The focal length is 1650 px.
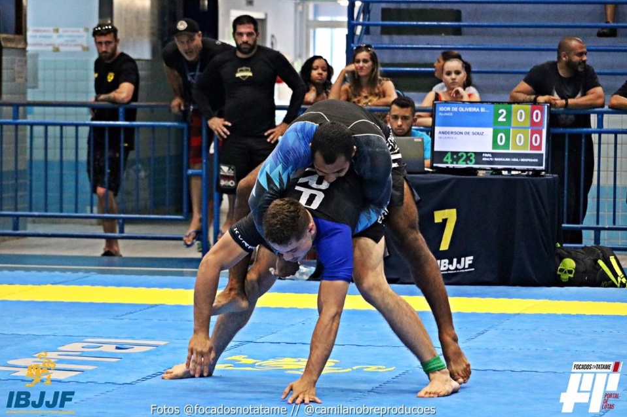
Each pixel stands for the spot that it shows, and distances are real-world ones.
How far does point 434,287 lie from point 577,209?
689 cm

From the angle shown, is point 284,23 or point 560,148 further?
point 284,23

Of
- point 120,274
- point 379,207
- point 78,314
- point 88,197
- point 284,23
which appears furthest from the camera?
point 284,23

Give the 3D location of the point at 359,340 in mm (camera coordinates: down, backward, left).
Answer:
(822, -10228, -285)

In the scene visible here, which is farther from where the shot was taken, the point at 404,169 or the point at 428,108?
the point at 428,108

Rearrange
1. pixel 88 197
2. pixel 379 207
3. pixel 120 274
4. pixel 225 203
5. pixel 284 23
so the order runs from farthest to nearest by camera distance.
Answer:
pixel 284 23 → pixel 225 203 → pixel 88 197 → pixel 120 274 → pixel 379 207

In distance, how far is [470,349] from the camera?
9846mm

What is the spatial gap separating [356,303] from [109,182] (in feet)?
13.5

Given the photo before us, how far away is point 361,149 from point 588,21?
45.2 ft

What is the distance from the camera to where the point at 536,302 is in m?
12.6

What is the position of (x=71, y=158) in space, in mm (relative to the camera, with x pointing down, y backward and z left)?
(-642, -20970, 3077)

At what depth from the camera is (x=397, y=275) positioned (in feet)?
45.0

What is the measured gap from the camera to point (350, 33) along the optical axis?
61.3 ft

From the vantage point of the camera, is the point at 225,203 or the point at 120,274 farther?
the point at 225,203

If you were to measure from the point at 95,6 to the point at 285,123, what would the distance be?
719 cm

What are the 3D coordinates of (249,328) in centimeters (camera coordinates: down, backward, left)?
(79, -1082, 42)

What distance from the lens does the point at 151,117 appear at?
69.7 ft

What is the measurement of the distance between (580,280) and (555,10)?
769cm

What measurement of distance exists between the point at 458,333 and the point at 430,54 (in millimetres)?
10274

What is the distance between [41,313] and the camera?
11675mm

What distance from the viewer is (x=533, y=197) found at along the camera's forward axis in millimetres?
13415

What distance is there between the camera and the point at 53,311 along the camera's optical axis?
11.8m

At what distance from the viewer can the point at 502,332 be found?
35.1ft
